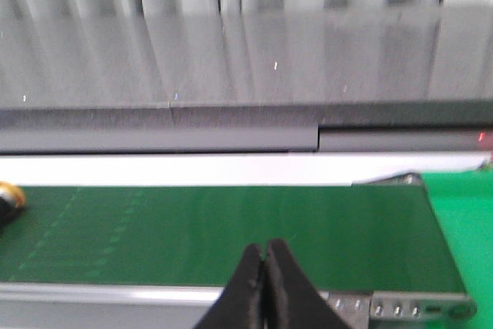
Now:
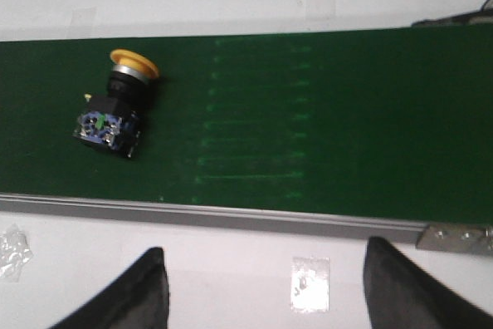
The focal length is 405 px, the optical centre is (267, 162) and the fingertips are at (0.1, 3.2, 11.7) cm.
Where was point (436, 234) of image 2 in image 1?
[336, 303]
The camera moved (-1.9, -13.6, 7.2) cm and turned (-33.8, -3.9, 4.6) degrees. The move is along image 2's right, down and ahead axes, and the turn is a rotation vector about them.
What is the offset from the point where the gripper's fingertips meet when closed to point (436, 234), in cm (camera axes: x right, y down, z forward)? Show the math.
Match in image 1: (336, 303)
Lens distortion: small
With the camera's turn undone = (336, 303) rotated by (33.8, 3.9, -4.6) degrees = (365, 50)
Parallax in y = 50 - 234 = -184 px
Pixels from centre = 50 - 162 = -112 px
Depth = (focal length · move down - pixels from centre · move ahead) / parallax = (405 · (-13.6) - (-112) · 7.2) / (-184) = (-5508 - (-806.4)) / (-184) = -4701.6 / (-184) = 25.6 cm
Right of the camera = (x - centre x) · depth / focal length = (436 - 267) · 25.6 / 405 = 10.7 cm
Down from the camera = (y - centre y) · depth / focal length = (234 - 162) · 25.6 / 405 = 4.6 cm
Offset = (right, down, depth) - fingertips = (10.7, 4.6, 25.6) - (0.1, 3.2, 11.7) = (10.6, 1.4, 13.9) cm
Between the fingers? no
